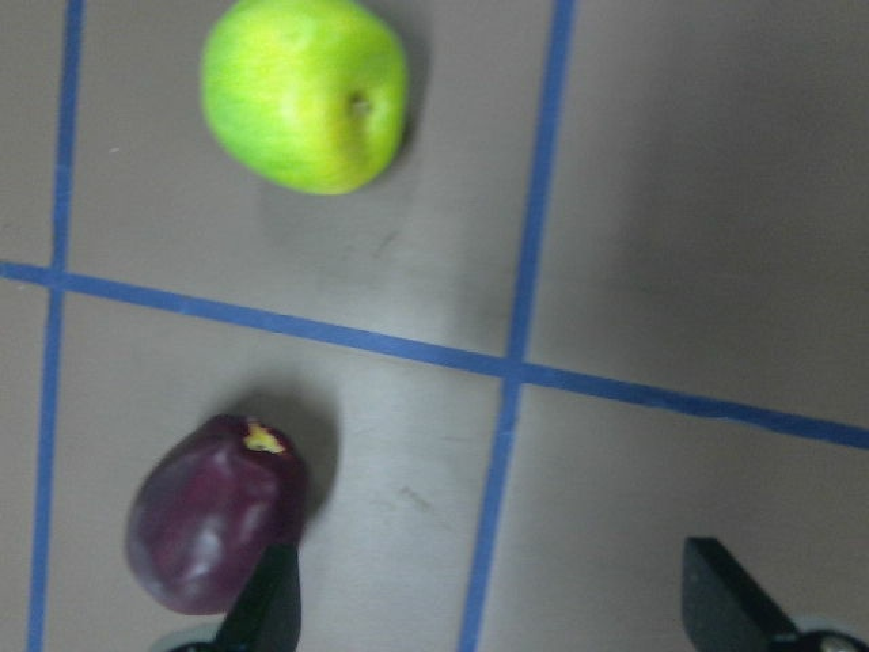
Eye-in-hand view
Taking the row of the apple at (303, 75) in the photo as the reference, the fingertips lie below it.
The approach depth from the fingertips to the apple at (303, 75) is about 8.9 centimeters.
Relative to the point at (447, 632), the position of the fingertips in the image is higher.
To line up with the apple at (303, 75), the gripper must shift left.
